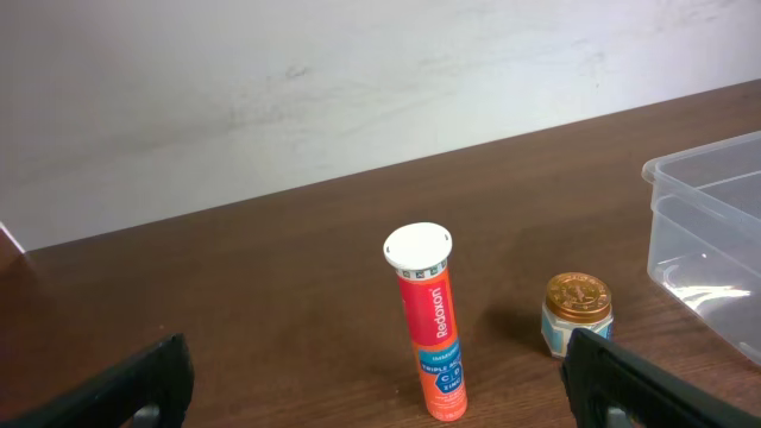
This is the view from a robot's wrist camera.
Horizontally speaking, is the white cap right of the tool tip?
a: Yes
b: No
a
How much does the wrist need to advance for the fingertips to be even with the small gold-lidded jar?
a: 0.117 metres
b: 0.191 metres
a
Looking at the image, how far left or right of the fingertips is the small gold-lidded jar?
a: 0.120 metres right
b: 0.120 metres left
a
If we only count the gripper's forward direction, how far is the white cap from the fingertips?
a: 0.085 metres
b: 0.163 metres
a
